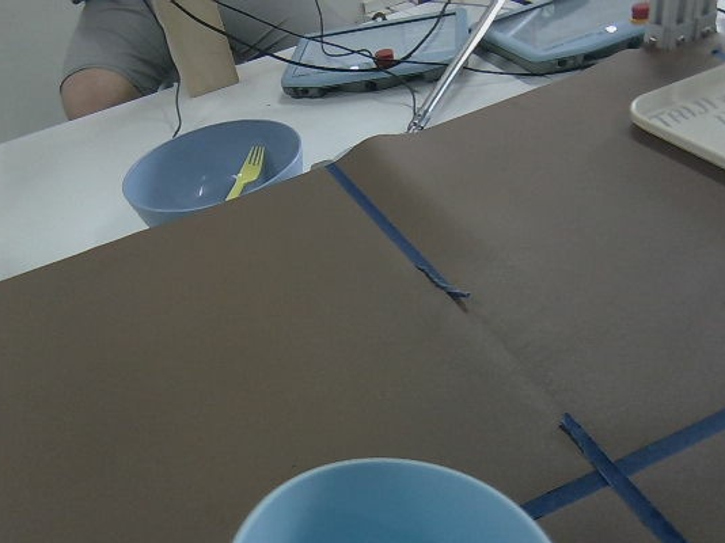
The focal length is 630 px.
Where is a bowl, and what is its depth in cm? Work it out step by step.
Position in the image: (186, 175)
Opposite edges: (125, 197), (297, 133)
Apparent size = √((297 − 125)² + (197 − 133)²) = 184 px
True size ≈ 19.5 cm
Depth = focal length × true size / apparent size = 630 × 19.5 / 184 = 66.8 cm
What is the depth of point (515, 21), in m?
0.997
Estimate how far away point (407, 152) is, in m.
0.587
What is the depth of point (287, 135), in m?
0.699
